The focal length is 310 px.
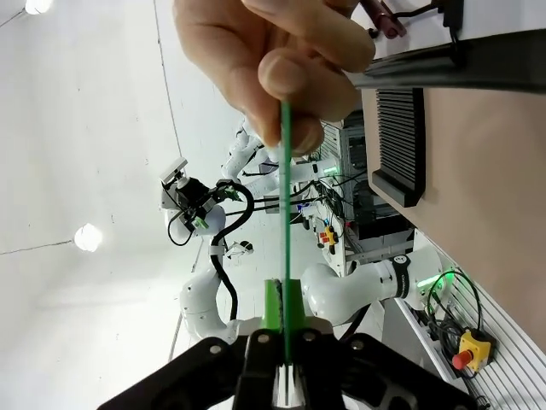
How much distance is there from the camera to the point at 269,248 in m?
5.030

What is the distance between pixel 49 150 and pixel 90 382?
3.934 metres

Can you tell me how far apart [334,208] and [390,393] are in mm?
1997

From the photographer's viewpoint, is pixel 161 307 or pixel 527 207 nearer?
pixel 527 207

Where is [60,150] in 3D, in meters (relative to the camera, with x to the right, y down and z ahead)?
(-3.716, -1.062, 4.388)

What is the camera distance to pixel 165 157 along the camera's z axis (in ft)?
15.696

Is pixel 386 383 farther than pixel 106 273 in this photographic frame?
No

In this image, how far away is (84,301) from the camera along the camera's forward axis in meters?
3.962

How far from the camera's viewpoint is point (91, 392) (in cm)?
249.8

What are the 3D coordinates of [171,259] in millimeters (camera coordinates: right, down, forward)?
(-1719, 800, 4945)

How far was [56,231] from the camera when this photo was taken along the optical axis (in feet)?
16.011

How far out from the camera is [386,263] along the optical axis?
818 millimetres

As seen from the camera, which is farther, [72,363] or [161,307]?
[161,307]

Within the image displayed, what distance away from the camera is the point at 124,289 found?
422.1 cm

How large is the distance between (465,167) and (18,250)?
5918 mm

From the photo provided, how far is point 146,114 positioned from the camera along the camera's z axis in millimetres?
4472

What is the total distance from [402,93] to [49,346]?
462.6 cm
